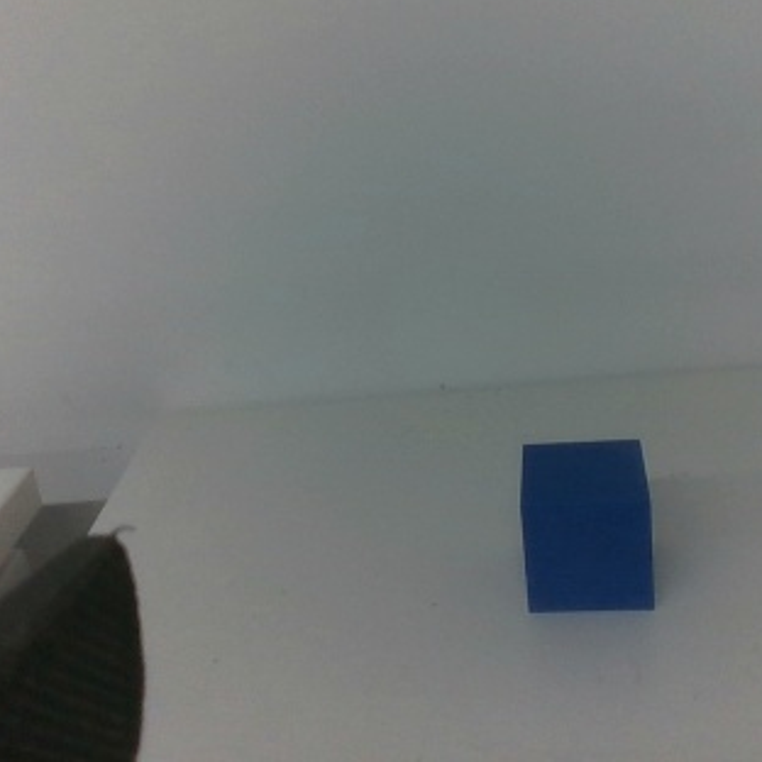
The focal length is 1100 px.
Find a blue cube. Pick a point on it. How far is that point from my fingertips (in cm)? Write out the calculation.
Where the fingertips would meet: pixel (475, 610), depth ≈ 11.9 cm
Blue cube: pixel (582, 479), depth ≈ 44.4 cm
Forward = object depth - fingertip depth = 44.4 - 11.9 = 32.5 cm
Right of the fingertips ≈ 5.4 cm
Down from the fingertips ≈ 3.2 cm
Distance = √(forward² + right² + down²) = √(32.5² + 5.4² + 3.2²) = 33.1 cm
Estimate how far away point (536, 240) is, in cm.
61.3
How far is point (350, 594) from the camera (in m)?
0.477
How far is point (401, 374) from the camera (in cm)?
64.8
